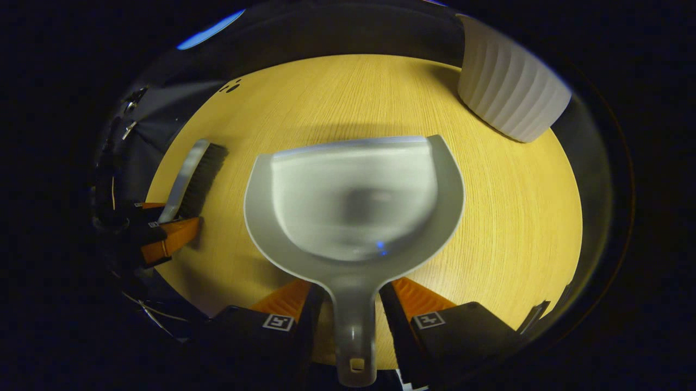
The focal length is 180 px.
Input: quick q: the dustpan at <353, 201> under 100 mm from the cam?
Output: nope
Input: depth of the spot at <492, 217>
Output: roughly 152 mm
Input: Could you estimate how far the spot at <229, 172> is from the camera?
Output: roughly 218 mm
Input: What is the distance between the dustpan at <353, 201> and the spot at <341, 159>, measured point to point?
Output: roughly 52 mm
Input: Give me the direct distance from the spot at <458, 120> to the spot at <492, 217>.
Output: roughly 170 mm
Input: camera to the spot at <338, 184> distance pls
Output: roughly 175 mm
